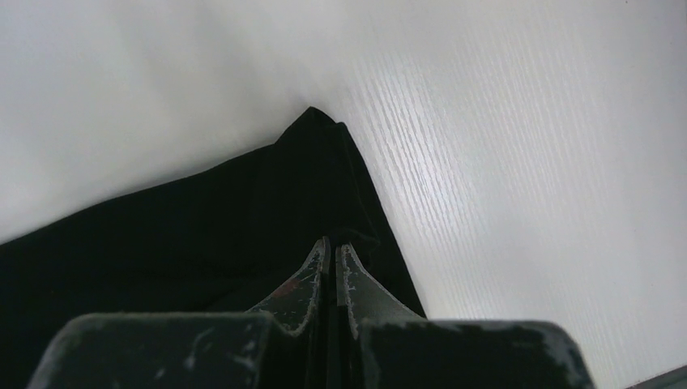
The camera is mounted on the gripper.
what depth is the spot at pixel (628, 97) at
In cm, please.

21.6

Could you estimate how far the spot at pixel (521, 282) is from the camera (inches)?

9.6

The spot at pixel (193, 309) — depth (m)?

0.219

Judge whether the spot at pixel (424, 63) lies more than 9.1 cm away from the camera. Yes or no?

yes

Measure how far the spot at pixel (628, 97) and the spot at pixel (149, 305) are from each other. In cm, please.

32.7

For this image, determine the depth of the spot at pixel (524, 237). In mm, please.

236

